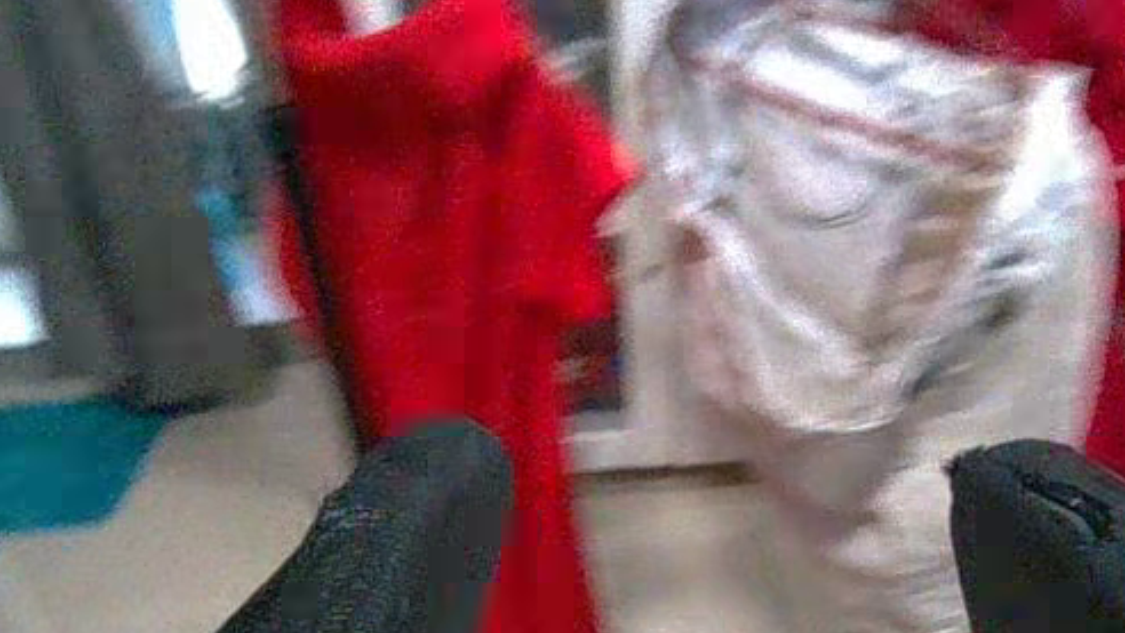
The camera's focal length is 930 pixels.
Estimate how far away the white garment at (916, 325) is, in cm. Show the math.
Actual span ~ 28.4 cm
Endpoints: (685, 245), (1091, 387)
Span in pixels = sqrt((1091 - 685)**2 + (387 - 245)**2) = 430 px
Distance from the camera = focal length * actual span / span in pixels = 930 * 28.4 / 430 = 61.4 cm
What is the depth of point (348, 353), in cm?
68.4
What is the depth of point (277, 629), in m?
0.06
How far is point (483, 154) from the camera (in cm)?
52.4
